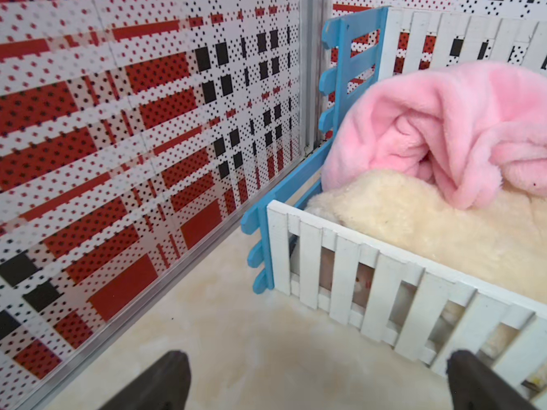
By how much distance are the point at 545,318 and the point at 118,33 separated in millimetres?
346

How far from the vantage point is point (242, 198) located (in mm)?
443

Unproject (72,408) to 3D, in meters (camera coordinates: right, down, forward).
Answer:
(-0.142, 0.138, 0.220)

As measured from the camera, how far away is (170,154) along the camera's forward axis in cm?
31.8

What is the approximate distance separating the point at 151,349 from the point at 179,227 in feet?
0.471

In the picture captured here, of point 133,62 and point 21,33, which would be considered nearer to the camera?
point 21,33

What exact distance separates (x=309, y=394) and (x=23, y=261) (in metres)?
0.238

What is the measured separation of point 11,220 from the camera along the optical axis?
0.746 feet

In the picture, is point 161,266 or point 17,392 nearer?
point 17,392

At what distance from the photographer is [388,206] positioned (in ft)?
0.618

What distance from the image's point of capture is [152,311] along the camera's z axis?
10.64 inches

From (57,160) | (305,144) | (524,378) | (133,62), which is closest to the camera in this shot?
(524,378)

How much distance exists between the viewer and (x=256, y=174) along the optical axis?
454 mm

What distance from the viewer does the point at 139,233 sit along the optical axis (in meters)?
0.316

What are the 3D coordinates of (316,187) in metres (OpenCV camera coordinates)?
(0.050, -0.018, 0.303)

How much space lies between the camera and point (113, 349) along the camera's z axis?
9.74 inches

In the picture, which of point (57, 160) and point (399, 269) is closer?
point (399, 269)

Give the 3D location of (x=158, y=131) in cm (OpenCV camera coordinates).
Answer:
(-11.1, -6.8, 29.7)

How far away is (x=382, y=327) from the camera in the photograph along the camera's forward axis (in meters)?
0.209

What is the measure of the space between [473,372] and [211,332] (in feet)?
0.712

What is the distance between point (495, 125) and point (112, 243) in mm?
348

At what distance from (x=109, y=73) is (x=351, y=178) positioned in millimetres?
215

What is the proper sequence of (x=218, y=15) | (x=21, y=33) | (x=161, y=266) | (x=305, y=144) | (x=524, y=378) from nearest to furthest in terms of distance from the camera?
1. (x=524, y=378)
2. (x=21, y=33)
3. (x=218, y=15)
4. (x=161, y=266)
5. (x=305, y=144)
